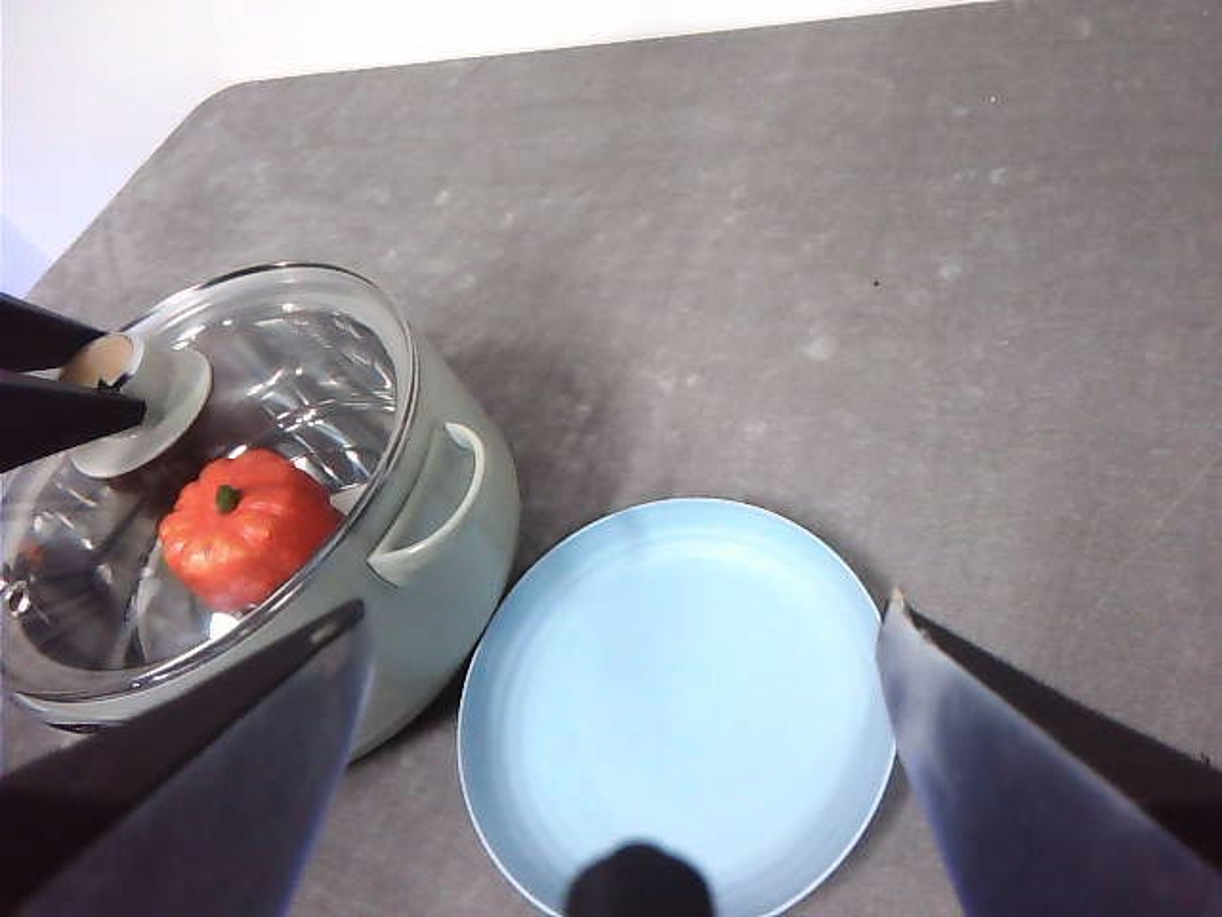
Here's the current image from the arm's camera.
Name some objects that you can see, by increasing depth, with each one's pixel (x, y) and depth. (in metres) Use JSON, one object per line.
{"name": "red pumpkin", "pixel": [233, 535], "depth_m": 0.405}
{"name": "light blue plate", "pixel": [694, 679], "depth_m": 0.405}

